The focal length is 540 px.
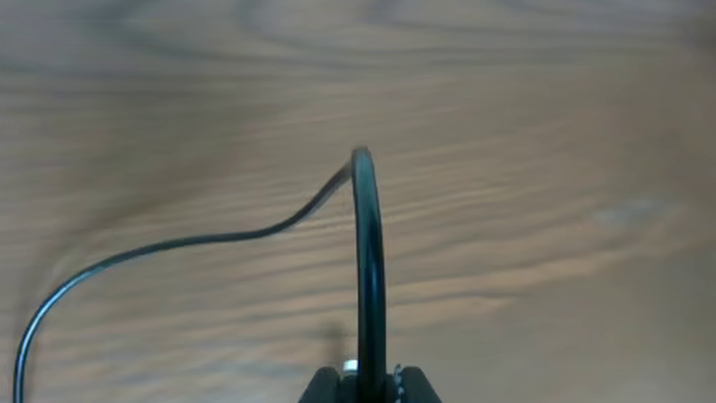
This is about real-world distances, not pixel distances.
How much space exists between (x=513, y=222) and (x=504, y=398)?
133mm

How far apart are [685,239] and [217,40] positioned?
1.446 ft

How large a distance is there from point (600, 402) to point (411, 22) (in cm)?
33.7

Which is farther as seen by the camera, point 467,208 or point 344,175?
point 467,208

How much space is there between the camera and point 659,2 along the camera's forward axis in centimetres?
56.3

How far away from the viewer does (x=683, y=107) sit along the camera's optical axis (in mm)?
531

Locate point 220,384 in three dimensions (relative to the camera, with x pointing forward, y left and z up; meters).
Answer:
(0.319, 0.082, -0.109)

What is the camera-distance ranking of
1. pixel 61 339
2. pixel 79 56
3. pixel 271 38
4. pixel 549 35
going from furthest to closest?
pixel 549 35 > pixel 271 38 > pixel 79 56 > pixel 61 339

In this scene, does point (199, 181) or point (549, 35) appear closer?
point (199, 181)

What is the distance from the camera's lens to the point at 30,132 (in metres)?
0.321

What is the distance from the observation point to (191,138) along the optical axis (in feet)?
1.158

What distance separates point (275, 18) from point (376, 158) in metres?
0.128

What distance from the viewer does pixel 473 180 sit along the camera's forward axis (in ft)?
1.377

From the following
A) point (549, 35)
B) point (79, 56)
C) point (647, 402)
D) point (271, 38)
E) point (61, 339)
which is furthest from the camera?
point (549, 35)

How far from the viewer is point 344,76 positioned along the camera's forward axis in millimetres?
405

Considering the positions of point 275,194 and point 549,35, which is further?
point 549,35

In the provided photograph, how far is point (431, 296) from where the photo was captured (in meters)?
0.381

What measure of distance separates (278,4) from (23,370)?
29.0 cm

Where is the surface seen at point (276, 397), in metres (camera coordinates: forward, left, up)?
(0.327, 0.050, -0.120)

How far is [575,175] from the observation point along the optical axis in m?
0.458

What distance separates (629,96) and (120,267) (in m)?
0.467

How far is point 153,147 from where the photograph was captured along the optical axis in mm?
343

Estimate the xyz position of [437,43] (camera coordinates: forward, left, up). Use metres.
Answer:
(0.444, -0.067, 0.131)
